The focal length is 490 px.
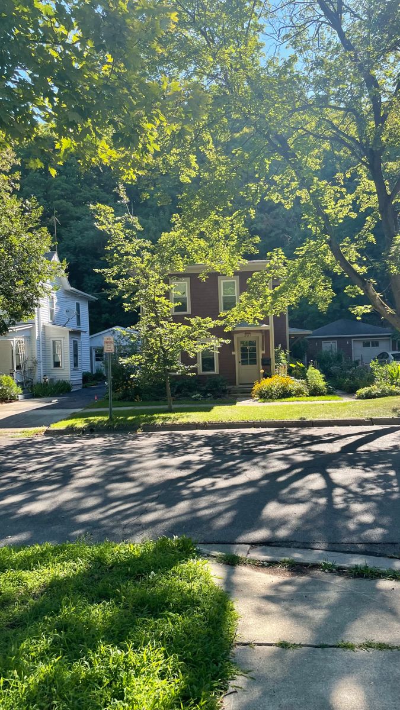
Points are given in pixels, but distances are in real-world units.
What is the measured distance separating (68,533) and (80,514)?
2.13 ft

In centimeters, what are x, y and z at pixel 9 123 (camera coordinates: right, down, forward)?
(-232, -283, 598)

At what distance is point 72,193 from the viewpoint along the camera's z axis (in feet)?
163

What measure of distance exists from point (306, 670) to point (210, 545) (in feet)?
7.35

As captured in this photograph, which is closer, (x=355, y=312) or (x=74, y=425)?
(x=74, y=425)

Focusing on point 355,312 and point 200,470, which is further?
point 355,312

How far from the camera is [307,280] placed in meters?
16.6

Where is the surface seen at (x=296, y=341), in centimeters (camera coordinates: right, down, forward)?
(706, -102, 3588)

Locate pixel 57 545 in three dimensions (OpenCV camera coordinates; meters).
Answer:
(-1.33, 1.79, 4.61)

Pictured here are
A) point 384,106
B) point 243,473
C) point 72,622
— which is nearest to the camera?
point 72,622

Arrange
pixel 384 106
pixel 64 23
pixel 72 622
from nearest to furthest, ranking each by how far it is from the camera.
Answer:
1. pixel 72 622
2. pixel 64 23
3. pixel 384 106

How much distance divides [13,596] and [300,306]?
1882 inches

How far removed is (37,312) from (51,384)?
4220mm

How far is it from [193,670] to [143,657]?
0.27m

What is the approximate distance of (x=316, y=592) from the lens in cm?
379

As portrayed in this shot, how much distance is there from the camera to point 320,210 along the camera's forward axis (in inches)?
556

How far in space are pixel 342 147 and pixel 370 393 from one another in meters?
8.70

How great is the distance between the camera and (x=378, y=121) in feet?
44.8

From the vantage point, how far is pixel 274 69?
43.6 ft

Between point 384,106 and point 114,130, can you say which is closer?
point 114,130

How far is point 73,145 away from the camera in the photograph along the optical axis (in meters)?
7.05

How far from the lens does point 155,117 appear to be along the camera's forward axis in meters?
6.84

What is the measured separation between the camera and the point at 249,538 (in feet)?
16.6
